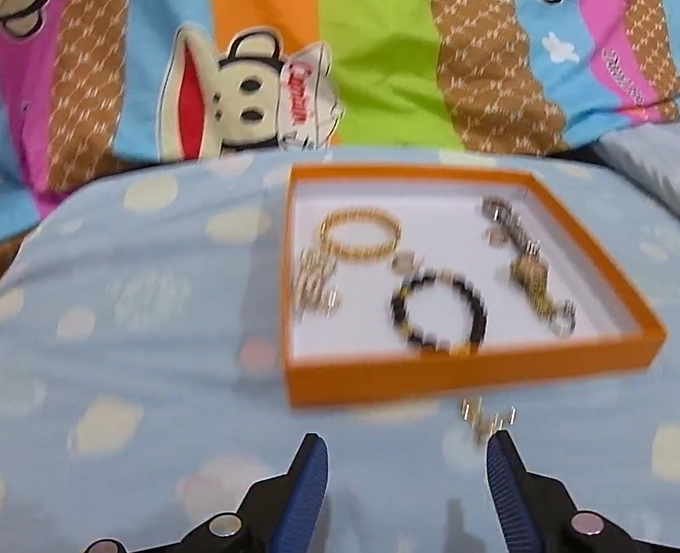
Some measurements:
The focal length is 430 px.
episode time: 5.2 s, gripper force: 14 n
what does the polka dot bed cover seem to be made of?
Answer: soft fabric, maybe cotton
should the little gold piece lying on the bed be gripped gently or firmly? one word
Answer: gently
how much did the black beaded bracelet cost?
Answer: can't tell from the photo
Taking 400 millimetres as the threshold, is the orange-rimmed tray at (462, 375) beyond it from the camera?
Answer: no
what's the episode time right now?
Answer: the episode time is 5.2 s.
